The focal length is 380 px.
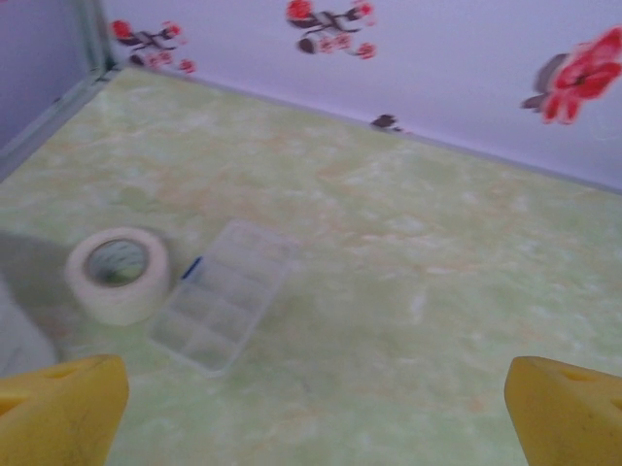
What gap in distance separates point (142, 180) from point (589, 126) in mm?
545

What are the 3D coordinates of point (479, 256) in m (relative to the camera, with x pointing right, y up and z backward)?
(0.173, -0.025, -0.390)

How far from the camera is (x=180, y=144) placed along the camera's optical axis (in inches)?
16.41

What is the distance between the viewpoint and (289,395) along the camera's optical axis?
270 millimetres

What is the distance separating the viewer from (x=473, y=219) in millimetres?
423

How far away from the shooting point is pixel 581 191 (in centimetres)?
49.5

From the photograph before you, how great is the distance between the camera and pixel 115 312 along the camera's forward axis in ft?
0.86

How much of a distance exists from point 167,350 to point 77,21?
445mm

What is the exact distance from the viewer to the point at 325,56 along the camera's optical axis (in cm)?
48.2

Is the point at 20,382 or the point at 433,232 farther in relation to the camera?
the point at 433,232

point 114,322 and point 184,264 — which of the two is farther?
point 184,264

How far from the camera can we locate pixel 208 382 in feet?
0.87

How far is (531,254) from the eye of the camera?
40.5 cm

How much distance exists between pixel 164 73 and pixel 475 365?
526 millimetres

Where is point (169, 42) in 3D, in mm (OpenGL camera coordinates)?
(-188, 253, -502)

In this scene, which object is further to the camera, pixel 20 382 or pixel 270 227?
pixel 270 227

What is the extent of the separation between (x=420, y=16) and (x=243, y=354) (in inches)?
16.04
